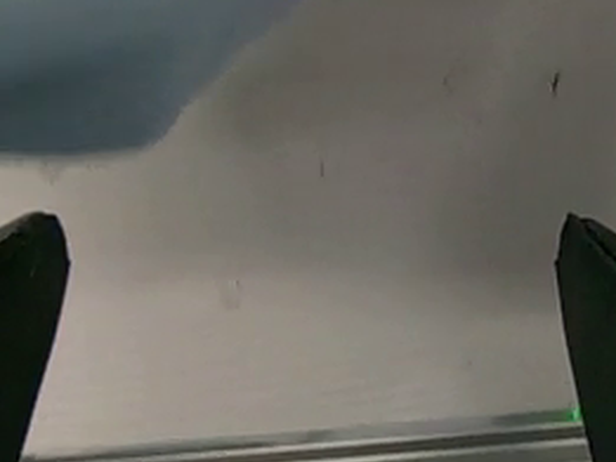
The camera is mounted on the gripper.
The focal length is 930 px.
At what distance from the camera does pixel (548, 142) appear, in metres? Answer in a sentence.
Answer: Relative to the camera, pixel (548, 142) sits at a depth of 0.198 metres.
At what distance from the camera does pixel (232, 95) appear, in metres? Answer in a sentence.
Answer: Relative to the camera, pixel (232, 95) sits at a depth of 0.196 metres.
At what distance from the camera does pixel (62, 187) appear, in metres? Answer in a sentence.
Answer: Relative to the camera, pixel (62, 187) sits at a depth of 0.215 metres.
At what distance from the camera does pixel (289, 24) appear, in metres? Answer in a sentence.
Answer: Relative to the camera, pixel (289, 24) sits at a depth of 0.184 metres.
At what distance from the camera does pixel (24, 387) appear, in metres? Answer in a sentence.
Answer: Relative to the camera, pixel (24, 387) sits at a depth of 0.136 metres.
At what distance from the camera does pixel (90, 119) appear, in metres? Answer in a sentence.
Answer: Relative to the camera, pixel (90, 119) sits at a depth of 0.203 metres.
